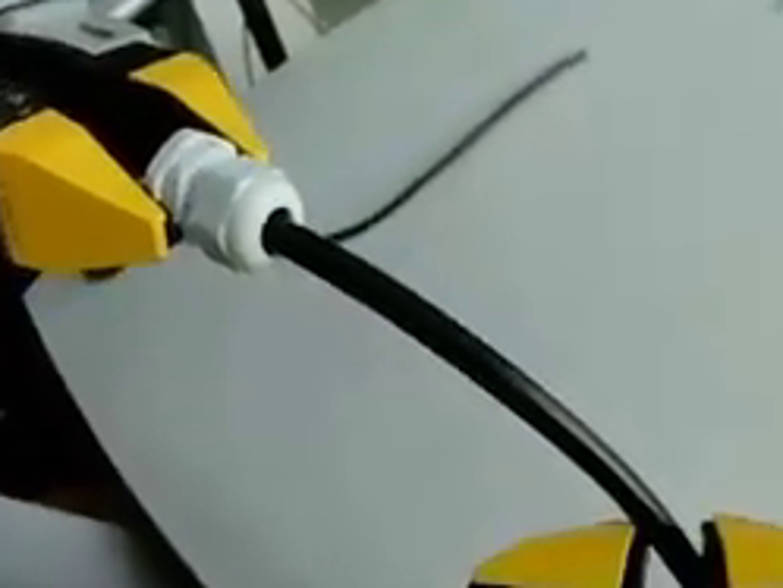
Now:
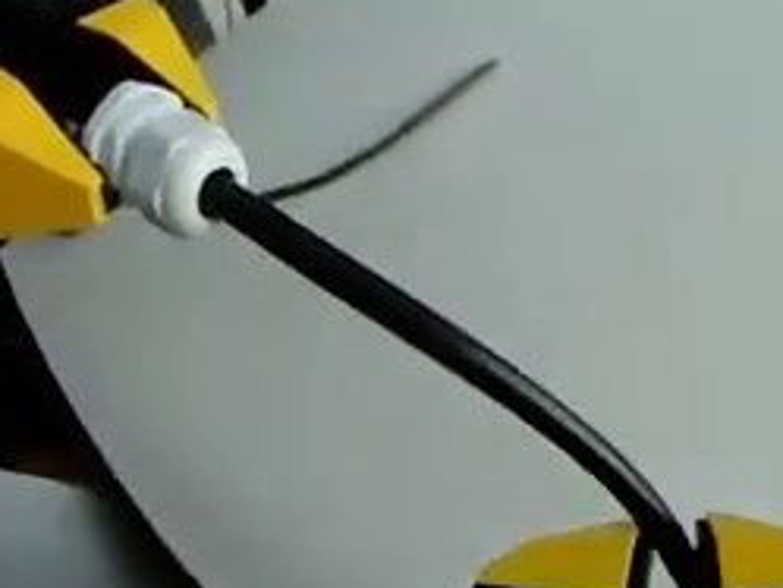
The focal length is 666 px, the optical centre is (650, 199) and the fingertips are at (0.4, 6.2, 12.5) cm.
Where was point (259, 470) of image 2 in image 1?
[289, 494]
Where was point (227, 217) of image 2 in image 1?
[285, 252]
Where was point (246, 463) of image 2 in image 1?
[276, 488]
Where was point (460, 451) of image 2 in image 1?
[492, 470]
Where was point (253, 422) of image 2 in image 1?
[286, 448]
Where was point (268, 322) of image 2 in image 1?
[298, 348]
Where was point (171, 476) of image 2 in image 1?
[192, 502]
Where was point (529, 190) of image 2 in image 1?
[559, 232]
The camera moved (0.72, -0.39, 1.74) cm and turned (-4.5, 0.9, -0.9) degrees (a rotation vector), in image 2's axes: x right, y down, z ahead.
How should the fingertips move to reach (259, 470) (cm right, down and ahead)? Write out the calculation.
In image 1: (289, 494)
Lens distortion: too large to triangulate
Estimated depth ~ 24.2 cm
Right of the camera ~ -17.4 cm
Down from the camera ~ 12.1 cm
Offset = (right, down, depth) - fingertips = (-17.4, 12.1, 24.2) - (0.4, 6.2, 12.5) = (-17.8, 5.9, 11.7) cm
Is that point where the fingertips would close? no
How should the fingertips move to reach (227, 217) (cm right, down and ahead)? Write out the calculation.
In image 1: (285, 252)
Lens distortion: too large to triangulate
Estimated depth ~ 8.9 cm
Right of the camera ~ -6.6 cm
Down from the camera ~ 0.3 cm
Offset = (right, down, depth) - fingertips = (-6.6, 0.3, 8.9) - (0.4, 6.2, 12.5) = (-7.0, -5.9, -3.6) cm
Is that point where the fingertips would close? no
